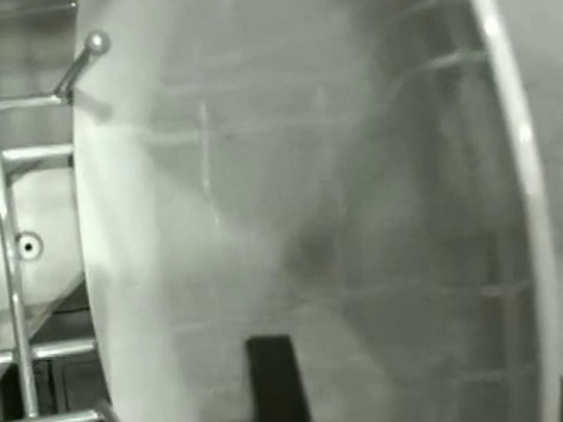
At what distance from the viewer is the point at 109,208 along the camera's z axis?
292 millimetres

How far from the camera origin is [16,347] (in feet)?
0.97

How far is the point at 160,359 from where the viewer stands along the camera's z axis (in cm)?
27.8

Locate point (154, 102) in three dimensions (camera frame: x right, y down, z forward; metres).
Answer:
(-0.033, -0.028, 0.269)

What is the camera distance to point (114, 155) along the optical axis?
11.28 inches

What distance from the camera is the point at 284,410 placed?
139 millimetres

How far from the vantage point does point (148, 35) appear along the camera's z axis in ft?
0.86

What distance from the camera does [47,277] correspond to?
318 mm

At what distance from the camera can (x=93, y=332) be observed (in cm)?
29.6

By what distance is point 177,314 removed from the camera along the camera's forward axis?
273 millimetres
